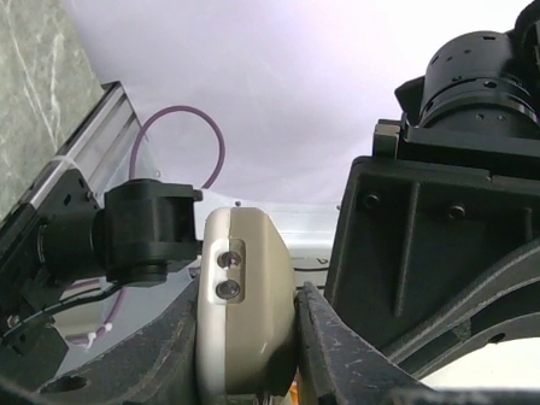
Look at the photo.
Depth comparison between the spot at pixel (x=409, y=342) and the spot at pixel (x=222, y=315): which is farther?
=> The spot at pixel (x=409, y=342)
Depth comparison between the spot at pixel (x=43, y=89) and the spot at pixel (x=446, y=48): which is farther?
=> The spot at pixel (x=43, y=89)
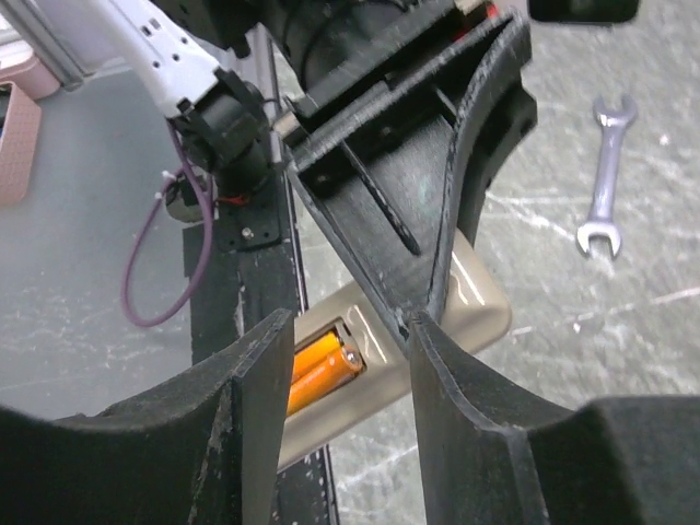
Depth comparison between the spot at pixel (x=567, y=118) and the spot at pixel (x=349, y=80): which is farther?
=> The spot at pixel (x=567, y=118)
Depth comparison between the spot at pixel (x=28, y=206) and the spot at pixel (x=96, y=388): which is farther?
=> The spot at pixel (x=28, y=206)
